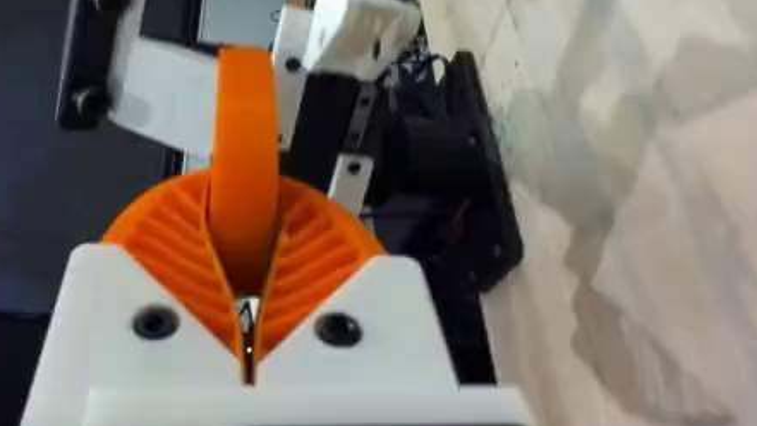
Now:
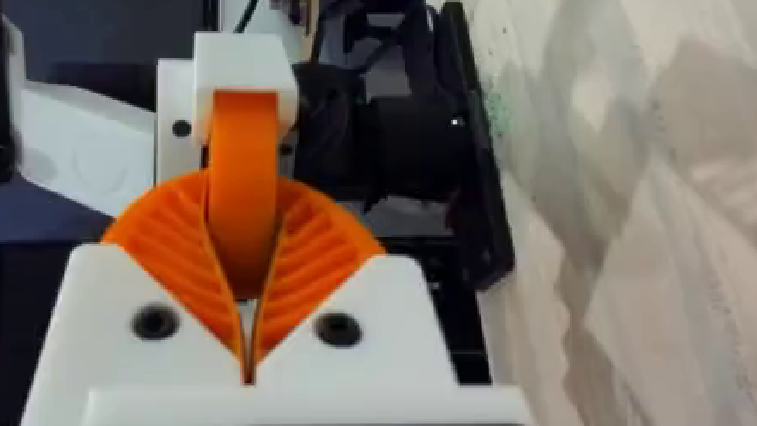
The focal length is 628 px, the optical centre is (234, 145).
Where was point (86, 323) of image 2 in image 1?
on the gripper
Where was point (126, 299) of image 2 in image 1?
on the gripper
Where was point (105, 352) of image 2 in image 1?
on the gripper
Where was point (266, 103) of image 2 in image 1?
on the gripper
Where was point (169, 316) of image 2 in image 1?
on the gripper
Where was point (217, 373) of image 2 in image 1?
on the gripper
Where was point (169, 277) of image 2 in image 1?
on the gripper
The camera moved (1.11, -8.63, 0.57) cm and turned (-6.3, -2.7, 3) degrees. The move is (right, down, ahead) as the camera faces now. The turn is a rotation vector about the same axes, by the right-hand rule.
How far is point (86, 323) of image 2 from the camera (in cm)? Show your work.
In image 1: it moves with the camera, so can't triangulate
Estimated depth ≈ 10.9 cm
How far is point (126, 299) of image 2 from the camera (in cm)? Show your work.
In image 1: it moves with the camera, so can't triangulate
Estimated depth ≈ 11.4 cm
